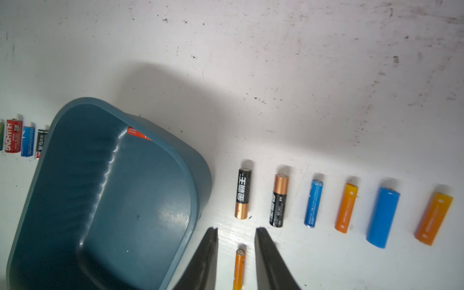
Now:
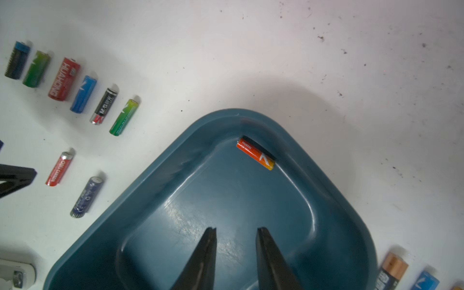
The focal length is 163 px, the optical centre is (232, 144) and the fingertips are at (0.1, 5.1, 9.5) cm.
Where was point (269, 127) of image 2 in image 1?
[91, 104]
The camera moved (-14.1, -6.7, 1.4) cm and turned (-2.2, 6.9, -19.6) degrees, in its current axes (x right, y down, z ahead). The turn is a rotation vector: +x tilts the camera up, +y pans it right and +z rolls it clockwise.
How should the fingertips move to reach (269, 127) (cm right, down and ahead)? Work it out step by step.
Same point in image 1: (91, 104)
Lens distortion: small
Without the rotation = (91, 104) rotated by (2.2, -6.9, 19.6) degrees = (77, 37)
Disparity in x = 77 - 269 = -192 px
Pixels from centre = 77 - 232 = -155 px
Depth = (focal length · move right - pixels from centre · move ahead) / disparity = (163 · (-14.1) - (-155) · 1.4) / (-192) = (-2298.3 - (-217)) / (-192) = -2081.3 / (-192) = 10.8 cm
Right of the camera = (x - centre x) · depth / focal length = (269 - 232) · 10.8 / 163 = 2.5 cm
Down from the camera = (y - centre y) · depth / focal length = (127 - 144) · 10.8 / 163 = -1.1 cm
Offset = (right, down, depth) - fingertips = (2.5, -1.1, 10.8) - (0.1, 5.1, 9.5) = (2.4, -6.2, 1.3) cm
Between the fingers? no
